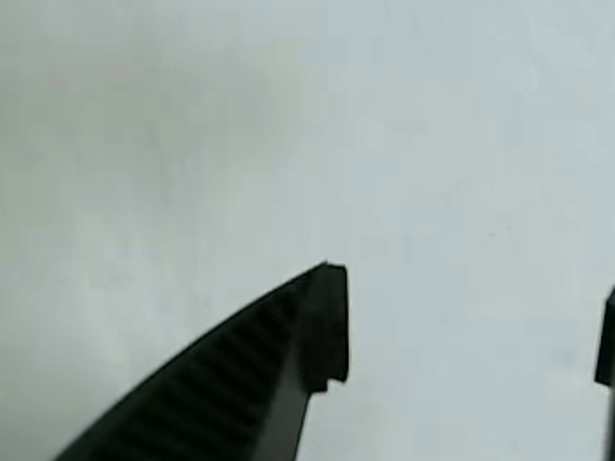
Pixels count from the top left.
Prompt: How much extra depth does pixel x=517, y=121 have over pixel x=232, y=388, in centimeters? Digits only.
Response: 9.9

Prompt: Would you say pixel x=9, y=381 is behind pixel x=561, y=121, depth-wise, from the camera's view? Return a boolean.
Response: True

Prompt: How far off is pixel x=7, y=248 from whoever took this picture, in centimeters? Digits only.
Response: 23.5

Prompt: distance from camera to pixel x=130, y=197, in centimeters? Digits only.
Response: 22.6

